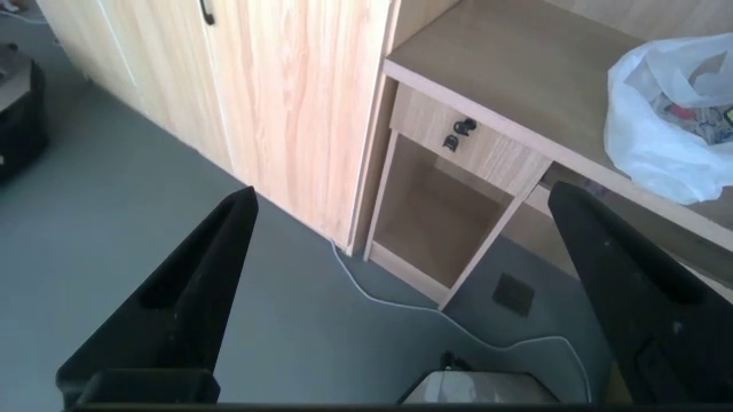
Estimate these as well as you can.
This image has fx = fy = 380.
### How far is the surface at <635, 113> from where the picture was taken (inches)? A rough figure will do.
20 inches

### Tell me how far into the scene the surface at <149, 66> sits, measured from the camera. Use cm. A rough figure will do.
108 centimeters

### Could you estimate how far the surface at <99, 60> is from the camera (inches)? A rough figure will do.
49 inches

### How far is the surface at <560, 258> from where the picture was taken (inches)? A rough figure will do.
49 inches

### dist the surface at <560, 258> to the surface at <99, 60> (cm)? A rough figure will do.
167 centimeters

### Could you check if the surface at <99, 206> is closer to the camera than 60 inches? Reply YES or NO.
YES

